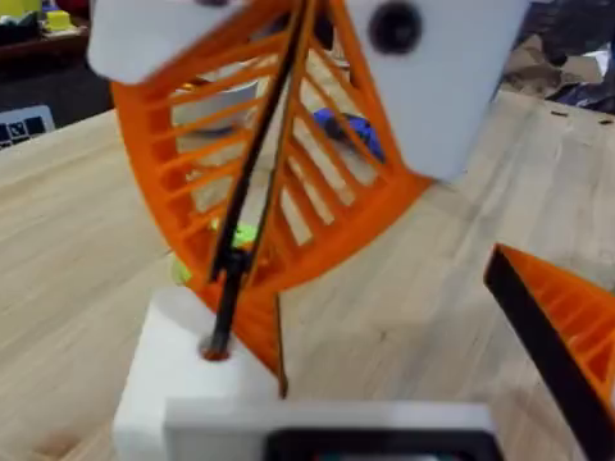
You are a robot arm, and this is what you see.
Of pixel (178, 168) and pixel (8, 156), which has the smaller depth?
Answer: pixel (178, 168)
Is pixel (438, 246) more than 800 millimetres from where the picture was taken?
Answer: No.
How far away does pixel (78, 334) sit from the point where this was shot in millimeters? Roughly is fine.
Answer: 351
